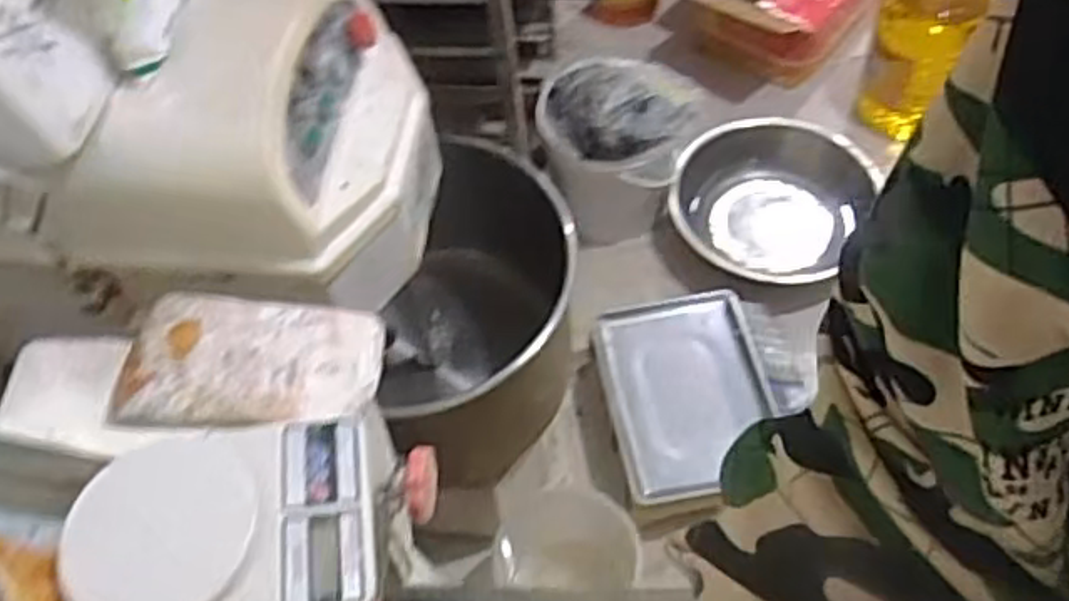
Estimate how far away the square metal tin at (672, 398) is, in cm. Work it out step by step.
Edge pixels: (664, 302), (713, 497)
True size ≈ 32.2 cm
Size in pixels = √((713 − 664)² + (497 − 302)²) = 201 px
Focal length ≈ 940 px
Depth = focal length × true size ÷ size in pixels = 940 × 32.2 ÷ 201 = 150.6 cm
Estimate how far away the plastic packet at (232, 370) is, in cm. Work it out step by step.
Edge pixels: (125, 357), (382, 371)
True size ≈ 22.2 cm
Size in pixels = √((382 − 125)² + (371 − 357)²) = 257 px
Depth = focal length × true size ÷ size in pixels = 940 × 22.2 ÷ 257 = 81.2 cm
